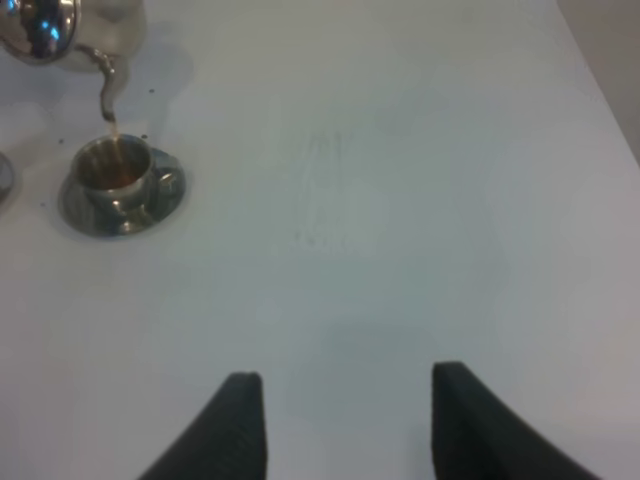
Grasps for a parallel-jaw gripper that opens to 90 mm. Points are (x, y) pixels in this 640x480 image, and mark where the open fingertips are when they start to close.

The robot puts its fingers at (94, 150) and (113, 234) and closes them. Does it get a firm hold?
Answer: Yes

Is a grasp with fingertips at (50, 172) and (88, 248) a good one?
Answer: No

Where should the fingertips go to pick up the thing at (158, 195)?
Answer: [[64, 215], [182, 176]]

